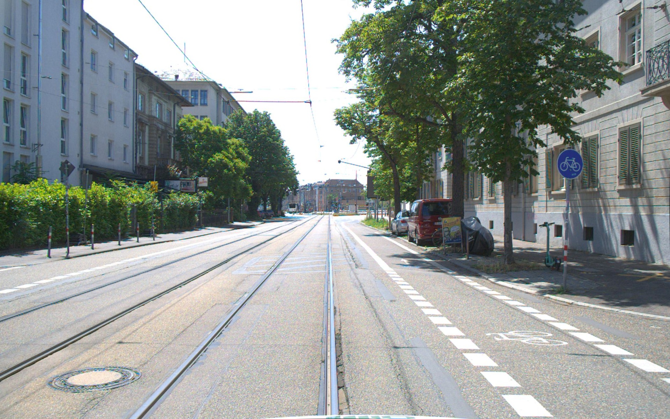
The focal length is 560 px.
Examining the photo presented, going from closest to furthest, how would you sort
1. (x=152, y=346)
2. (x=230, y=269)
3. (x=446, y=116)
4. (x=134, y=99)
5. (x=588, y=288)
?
1. (x=152, y=346)
2. (x=588, y=288)
3. (x=230, y=269)
4. (x=446, y=116)
5. (x=134, y=99)

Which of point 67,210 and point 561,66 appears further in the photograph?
point 67,210

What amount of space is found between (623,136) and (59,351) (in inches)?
655

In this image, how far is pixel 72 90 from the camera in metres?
36.8

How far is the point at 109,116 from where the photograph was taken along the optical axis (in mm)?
42974

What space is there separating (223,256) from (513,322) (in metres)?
12.1

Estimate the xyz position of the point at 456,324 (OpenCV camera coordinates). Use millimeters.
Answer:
(1589, 1544, 7731)

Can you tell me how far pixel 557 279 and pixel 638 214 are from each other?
5.01 meters

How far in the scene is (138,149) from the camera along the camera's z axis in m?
50.1

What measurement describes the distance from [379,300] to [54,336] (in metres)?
5.13

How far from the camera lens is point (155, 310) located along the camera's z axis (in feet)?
27.2

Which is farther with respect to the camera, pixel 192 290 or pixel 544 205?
pixel 544 205

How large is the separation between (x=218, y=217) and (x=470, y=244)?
40653mm

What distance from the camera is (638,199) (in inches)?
649

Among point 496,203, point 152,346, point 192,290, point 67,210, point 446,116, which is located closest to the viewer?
point 152,346

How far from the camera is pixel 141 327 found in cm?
716

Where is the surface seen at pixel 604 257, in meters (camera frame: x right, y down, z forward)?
(8.36, 1.54, 17.85)

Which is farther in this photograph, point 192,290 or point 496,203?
point 496,203

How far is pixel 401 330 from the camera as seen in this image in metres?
7.27

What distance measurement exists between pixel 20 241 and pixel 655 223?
20.4m

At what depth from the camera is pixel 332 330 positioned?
293 inches

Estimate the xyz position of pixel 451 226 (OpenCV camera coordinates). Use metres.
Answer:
(3.97, 0.69, 20.23)

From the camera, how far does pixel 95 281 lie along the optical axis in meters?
11.9
